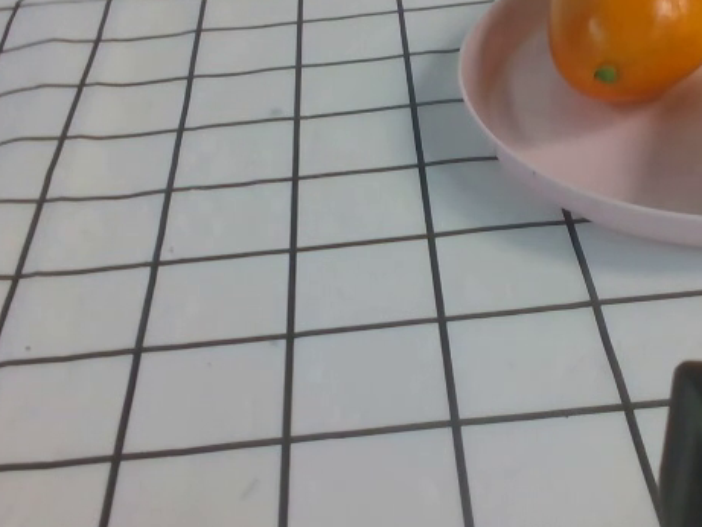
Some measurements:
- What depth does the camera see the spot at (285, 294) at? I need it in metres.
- 0.310 m, roughly.
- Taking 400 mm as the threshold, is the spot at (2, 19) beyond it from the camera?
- Yep.
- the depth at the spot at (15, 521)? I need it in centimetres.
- 26.1 cm or so.
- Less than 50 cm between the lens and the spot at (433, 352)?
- Yep.
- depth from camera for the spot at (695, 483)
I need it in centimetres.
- Looks like 9.7 cm.
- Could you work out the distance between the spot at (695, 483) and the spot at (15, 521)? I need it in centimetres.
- Best guess: 21.4 cm.
